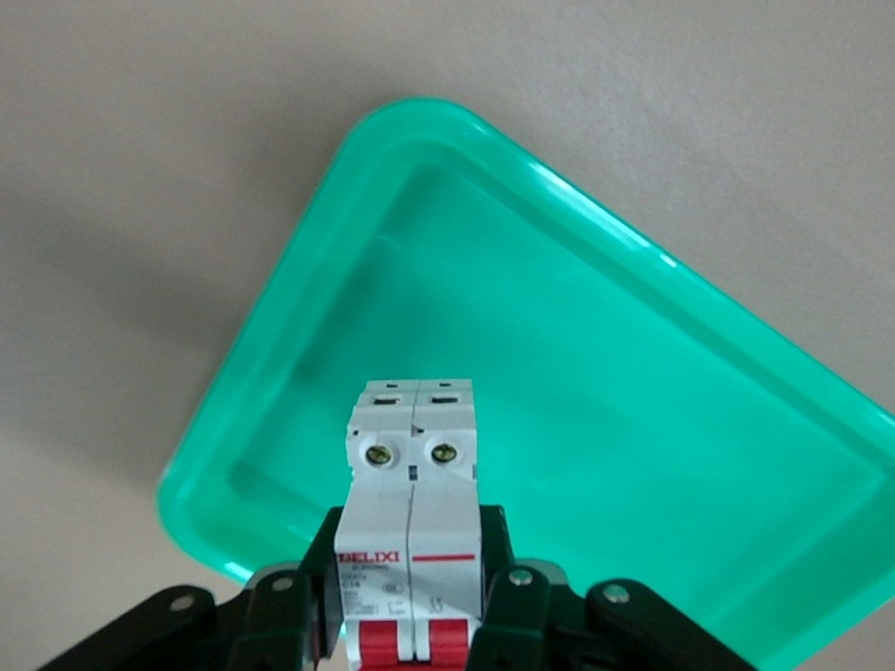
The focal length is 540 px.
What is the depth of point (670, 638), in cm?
9.5
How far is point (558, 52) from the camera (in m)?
0.210
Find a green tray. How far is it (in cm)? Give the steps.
Location: (666, 446)
Edge pixels: (261, 296), (856, 621)
Size in the image = √((856 − 261)² + (621 − 296)²) = 678 px
True size ≈ 32.1 cm
Depth = focal length × true size ÷ size in the image = 540 × 32.1 ÷ 678 = 25.6 cm
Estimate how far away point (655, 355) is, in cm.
25.2
